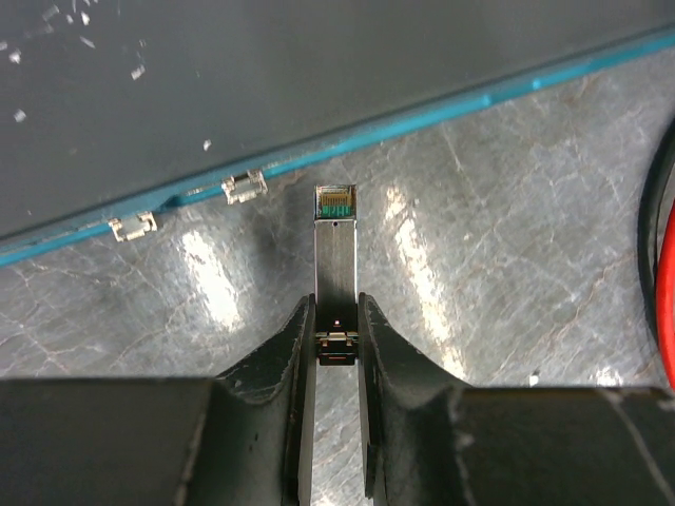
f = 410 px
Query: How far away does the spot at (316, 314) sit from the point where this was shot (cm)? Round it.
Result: Approximately 13 cm.
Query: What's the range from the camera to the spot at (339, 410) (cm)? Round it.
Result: 17 cm.
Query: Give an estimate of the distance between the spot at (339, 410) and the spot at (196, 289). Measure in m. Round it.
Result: They're about 0.08 m apart.
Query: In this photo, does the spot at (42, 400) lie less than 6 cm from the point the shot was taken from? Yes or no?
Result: Yes
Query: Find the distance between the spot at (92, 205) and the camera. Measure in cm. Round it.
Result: Close to 15 cm.
